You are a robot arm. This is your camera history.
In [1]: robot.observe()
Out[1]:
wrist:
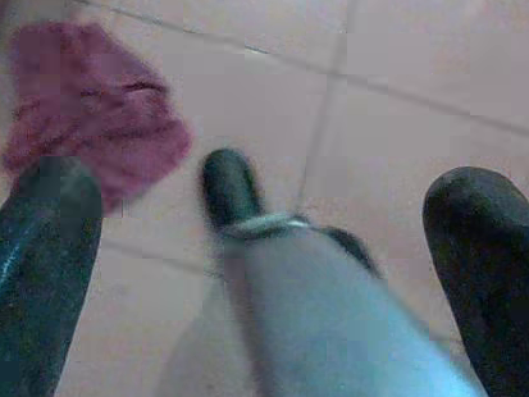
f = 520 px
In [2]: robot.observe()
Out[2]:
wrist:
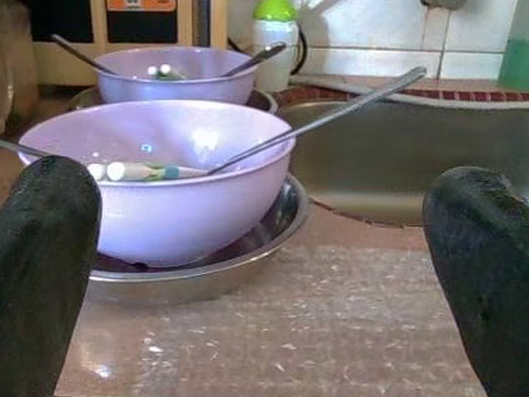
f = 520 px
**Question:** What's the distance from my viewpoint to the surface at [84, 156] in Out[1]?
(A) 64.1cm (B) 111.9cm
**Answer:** (A) 64.1cm

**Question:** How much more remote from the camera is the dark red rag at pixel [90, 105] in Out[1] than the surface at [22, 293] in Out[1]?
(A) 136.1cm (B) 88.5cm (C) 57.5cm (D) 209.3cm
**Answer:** (C) 57.5cm

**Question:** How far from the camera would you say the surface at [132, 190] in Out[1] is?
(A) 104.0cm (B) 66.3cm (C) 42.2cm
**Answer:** (B) 66.3cm

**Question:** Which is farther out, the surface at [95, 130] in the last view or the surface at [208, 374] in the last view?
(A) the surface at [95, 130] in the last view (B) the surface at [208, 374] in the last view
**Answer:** (A) the surface at [95, 130] in the last view

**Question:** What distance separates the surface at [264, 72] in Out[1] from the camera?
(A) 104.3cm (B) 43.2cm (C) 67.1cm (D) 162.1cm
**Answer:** (C) 67.1cm

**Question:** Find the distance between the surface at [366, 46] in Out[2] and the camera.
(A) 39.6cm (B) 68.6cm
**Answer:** (B) 68.6cm

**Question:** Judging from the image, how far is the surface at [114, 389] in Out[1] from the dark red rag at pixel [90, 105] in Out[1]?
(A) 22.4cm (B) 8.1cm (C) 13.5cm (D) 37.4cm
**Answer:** (D) 37.4cm

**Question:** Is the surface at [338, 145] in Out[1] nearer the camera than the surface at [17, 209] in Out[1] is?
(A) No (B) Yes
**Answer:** (A) No

